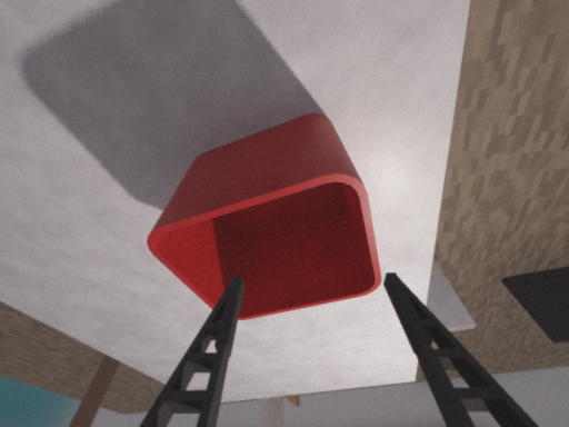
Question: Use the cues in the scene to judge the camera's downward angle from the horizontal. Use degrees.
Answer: 51 degrees

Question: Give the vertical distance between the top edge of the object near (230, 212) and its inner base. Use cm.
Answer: 11.9 centimetres

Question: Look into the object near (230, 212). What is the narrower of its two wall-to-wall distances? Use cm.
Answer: 13.7 centimetres

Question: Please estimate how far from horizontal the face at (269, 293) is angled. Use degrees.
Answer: 90 degrees

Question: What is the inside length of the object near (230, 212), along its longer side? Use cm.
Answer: 16.1 centimetres

